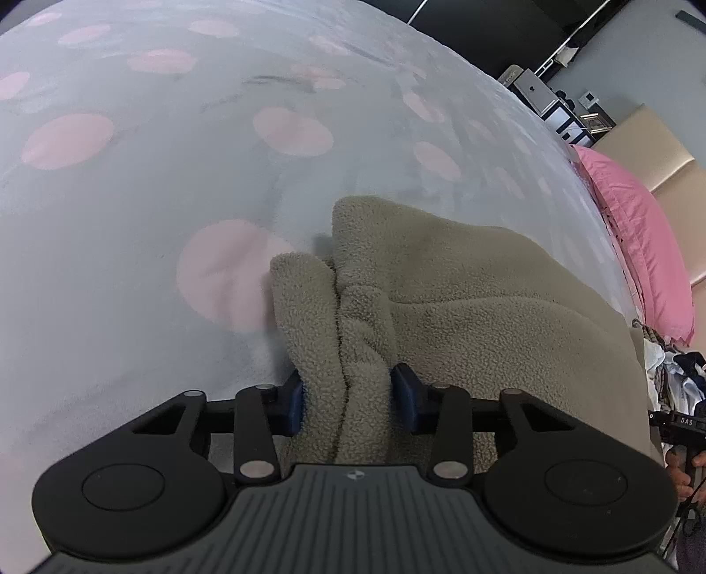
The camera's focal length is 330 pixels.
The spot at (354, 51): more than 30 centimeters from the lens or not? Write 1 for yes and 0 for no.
1

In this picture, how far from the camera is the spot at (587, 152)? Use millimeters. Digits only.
872

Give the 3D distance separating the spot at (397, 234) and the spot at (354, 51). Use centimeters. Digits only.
45.6

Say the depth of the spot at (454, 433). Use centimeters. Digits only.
7.2

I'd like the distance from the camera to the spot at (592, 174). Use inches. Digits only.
34.0

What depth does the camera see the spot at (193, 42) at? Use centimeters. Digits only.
26.8

